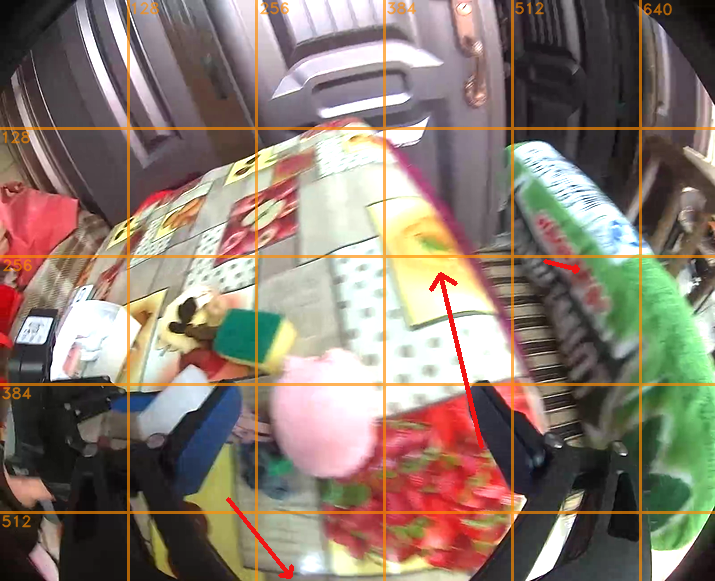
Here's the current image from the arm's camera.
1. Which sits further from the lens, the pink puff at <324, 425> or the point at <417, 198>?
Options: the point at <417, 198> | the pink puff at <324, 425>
the point at <417, 198>
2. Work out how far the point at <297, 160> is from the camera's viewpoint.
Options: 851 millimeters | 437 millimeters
437 millimeters
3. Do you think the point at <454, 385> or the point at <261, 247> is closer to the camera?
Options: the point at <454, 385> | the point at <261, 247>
the point at <454, 385>
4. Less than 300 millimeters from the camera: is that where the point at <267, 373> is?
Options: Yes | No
Yes
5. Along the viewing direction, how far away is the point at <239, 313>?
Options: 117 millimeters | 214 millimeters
214 millimeters
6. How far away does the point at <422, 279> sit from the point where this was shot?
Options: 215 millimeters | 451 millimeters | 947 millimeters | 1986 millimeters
215 millimeters
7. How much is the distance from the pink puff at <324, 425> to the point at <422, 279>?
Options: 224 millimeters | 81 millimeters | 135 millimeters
135 millimeters
